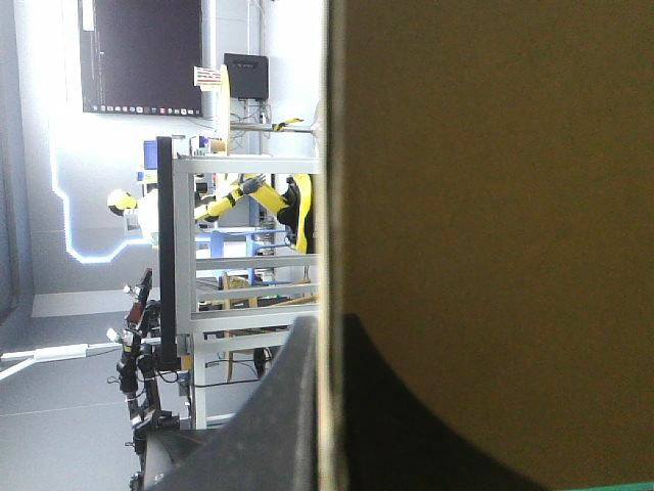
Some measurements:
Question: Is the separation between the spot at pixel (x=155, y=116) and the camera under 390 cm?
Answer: No

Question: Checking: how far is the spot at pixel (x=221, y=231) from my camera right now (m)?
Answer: 5.208 m

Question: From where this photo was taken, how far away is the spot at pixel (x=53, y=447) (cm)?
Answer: 329.7 cm

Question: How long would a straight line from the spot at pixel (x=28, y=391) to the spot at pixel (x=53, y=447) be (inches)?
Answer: 29.6 in

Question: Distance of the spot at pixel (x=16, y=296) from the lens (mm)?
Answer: 5125 mm

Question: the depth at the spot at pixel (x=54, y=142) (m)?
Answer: 5.190 m

